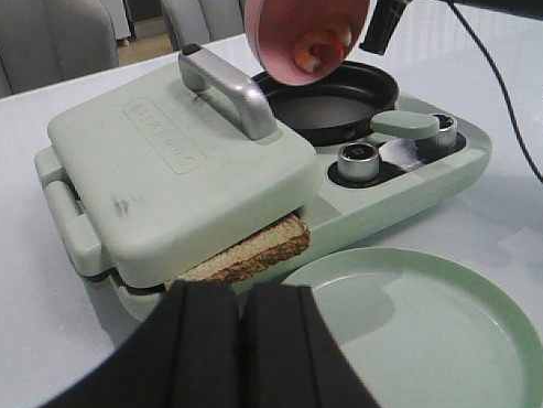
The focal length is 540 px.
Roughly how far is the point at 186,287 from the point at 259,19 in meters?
0.432

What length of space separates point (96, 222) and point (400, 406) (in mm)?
236

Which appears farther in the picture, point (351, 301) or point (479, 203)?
point (479, 203)

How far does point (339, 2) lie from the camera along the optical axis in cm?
53.0

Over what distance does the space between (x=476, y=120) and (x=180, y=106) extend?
0.358 metres

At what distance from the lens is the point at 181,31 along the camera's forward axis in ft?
4.073

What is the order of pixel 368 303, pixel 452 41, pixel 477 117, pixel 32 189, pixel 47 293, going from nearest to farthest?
pixel 368 303 < pixel 47 293 < pixel 32 189 < pixel 477 117 < pixel 452 41

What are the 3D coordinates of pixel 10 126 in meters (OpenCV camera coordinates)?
(-0.364, -0.108, 0.740)

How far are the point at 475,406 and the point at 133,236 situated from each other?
0.782ft

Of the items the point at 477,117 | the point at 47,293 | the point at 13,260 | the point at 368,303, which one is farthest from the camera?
the point at 477,117

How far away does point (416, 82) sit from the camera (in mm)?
738

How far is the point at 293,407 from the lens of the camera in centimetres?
7.6

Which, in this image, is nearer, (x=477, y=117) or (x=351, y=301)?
(x=351, y=301)

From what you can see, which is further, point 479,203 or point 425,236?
point 479,203

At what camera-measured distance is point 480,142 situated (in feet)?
1.594

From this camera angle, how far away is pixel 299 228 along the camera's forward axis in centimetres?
38.4

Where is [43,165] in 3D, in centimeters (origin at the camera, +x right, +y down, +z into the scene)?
(-20.2, -3.4, 47.0)

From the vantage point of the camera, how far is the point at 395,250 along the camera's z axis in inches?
17.10

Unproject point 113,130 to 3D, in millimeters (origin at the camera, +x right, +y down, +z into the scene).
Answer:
(-138, -64, 466)

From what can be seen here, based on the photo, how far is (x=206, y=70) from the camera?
43.2cm

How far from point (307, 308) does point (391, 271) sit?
13.50 inches

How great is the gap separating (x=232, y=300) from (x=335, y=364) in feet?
0.087

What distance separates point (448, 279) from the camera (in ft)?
1.375
